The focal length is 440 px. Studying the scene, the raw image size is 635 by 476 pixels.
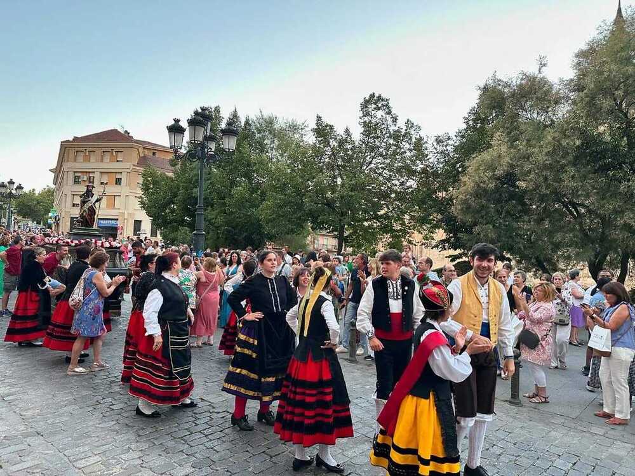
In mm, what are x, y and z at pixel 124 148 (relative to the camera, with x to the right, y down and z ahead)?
(-27927, -12978, 64000)

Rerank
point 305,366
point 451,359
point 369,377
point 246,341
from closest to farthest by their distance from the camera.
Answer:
point 451,359
point 305,366
point 246,341
point 369,377

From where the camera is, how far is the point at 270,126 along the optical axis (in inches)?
1537

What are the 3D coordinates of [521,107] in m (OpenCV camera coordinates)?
(10.54, -6.75, 22.94)

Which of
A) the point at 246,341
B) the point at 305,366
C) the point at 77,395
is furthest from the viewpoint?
the point at 77,395

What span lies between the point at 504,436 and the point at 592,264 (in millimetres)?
17475

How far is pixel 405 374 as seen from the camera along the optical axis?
10.8ft

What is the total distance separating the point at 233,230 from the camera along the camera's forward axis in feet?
107

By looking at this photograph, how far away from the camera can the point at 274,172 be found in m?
28.1

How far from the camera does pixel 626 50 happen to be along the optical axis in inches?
699

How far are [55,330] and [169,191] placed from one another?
28429 millimetres

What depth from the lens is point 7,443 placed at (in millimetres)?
4512

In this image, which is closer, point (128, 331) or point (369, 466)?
point (369, 466)

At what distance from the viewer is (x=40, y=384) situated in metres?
6.38

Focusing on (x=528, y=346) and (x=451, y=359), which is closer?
(x=451, y=359)

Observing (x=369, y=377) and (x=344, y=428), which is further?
(x=369, y=377)

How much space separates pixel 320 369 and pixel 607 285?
14.8ft

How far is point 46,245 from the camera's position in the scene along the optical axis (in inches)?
497

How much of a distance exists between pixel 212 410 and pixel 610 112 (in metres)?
19.2

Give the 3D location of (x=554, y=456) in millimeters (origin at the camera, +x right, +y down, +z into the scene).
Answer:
(2544, 2340, 4754)

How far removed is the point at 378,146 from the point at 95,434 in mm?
24758

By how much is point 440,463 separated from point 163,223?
34.1 meters

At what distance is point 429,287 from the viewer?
344 cm
